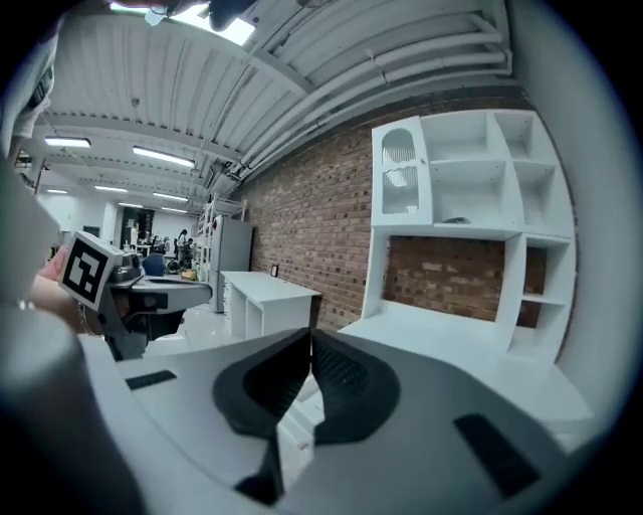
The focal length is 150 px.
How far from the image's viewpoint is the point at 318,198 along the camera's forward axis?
1.49 m

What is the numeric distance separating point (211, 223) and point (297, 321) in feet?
7.25

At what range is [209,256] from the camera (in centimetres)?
228.6

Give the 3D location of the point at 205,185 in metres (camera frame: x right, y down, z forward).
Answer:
(-2.721, -1.744, 3.047)

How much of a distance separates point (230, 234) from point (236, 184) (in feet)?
5.63

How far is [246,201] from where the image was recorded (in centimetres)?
277.8

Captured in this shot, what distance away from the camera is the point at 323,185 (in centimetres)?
146.3

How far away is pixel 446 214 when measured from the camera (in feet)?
2.33

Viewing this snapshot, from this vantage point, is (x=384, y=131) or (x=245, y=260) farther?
(x=245, y=260)

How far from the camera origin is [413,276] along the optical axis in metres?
0.89

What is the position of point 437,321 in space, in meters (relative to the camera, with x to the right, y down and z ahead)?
(0.691, 0.370, 0.696)

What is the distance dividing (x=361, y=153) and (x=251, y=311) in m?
1.71

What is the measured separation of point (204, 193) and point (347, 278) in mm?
5428

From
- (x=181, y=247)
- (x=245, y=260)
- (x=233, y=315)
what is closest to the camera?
(x=233, y=315)

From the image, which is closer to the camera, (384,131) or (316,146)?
(384,131)

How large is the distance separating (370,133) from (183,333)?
2.84m

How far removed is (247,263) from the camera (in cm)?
235.1

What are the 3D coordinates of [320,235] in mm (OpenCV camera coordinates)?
(43, -200, 1447)

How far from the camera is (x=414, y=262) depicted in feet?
2.91

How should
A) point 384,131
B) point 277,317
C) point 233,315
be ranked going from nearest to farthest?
point 384,131
point 277,317
point 233,315

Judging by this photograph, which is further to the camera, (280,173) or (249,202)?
(249,202)

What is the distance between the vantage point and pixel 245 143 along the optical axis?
6.870 feet

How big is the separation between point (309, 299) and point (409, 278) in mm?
811
